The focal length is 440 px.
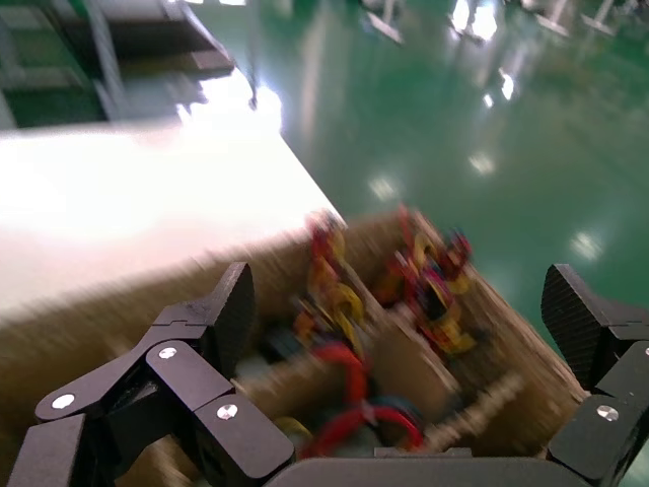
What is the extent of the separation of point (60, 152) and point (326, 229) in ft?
2.025

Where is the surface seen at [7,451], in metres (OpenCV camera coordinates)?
(-0.218, 0.145, 0.326)

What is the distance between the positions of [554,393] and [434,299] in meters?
0.119

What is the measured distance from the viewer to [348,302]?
36.4 centimetres

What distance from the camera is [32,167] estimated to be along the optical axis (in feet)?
2.482

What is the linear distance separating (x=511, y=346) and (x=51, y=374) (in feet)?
1.168

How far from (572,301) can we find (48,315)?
0.324m

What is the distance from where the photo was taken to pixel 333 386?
1.238 feet

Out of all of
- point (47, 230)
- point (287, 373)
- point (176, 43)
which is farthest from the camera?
point (176, 43)

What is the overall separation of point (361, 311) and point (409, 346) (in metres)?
0.050

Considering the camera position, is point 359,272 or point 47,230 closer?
point 359,272

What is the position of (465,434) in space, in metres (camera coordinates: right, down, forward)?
(0.106, 0.143, 0.319)

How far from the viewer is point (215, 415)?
0.081 m

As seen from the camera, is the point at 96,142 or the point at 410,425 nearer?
the point at 410,425

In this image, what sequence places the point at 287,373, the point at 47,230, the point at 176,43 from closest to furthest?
the point at 287,373
the point at 47,230
the point at 176,43

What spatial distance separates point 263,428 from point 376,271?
1.267 ft

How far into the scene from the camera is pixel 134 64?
1.408m

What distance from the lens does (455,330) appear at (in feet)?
1.220

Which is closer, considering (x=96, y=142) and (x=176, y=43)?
(x=96, y=142)

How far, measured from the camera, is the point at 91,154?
2.615 ft

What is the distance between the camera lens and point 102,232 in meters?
0.666

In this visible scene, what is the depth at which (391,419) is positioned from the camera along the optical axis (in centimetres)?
34.8

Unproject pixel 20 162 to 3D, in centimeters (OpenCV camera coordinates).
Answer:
(-48.7, -13.0, 76.4)
